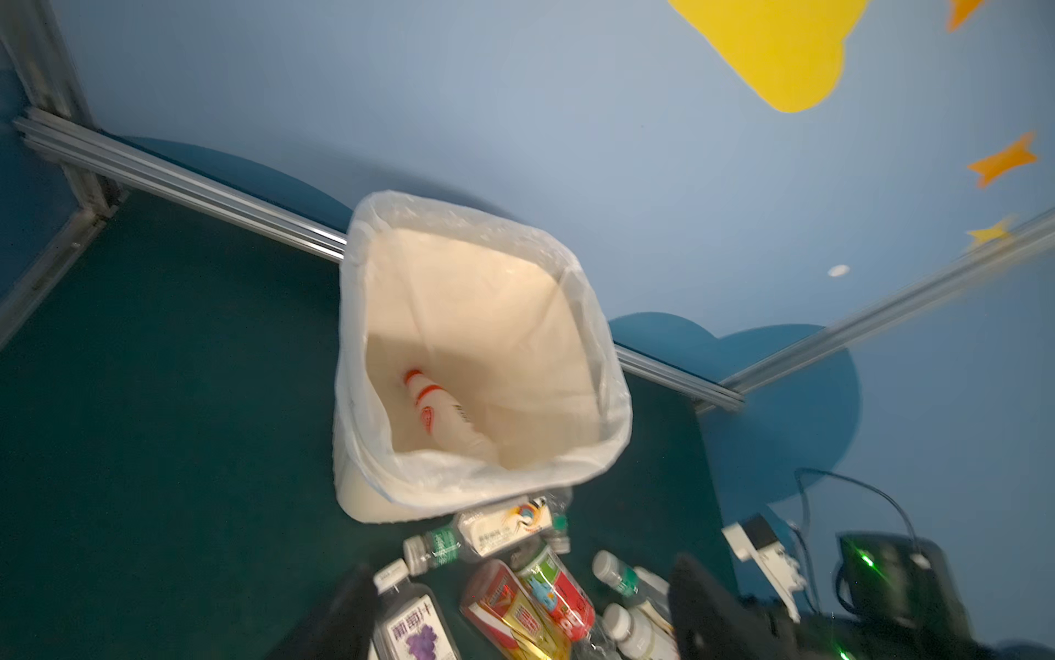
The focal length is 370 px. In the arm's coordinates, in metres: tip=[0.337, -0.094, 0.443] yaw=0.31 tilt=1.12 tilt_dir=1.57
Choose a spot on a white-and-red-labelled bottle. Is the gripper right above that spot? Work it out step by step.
White-and-red-labelled bottle: at (445, 420)
Going straight down, the gripper lands at: (318, 587)
Error right in the image: about 0.088 m
Error up in the image: about 0.163 m
Image right, in the arm's axes = (cos(yaw), sin(yaw)) = (cos(0.31), sin(0.31)) = (0.952, 0.305)
Image up, in the arm's axes = (-sin(yaw), cos(yaw)) = (-0.305, 0.952)
Move = error right * image right + error up * image up = 0.088 * (0.952, 0.305) + 0.163 * (-0.305, 0.952) = (0.034, 0.182) m
New position = tip + move = (0.337, -0.094) + (0.034, 0.182) = (0.371, 0.088) m
Length of the move = sqrt(0.034^2 + 0.182^2) = 0.185 m
Lined up (within 0.02 m)? 0.185 >= 0.02, so no
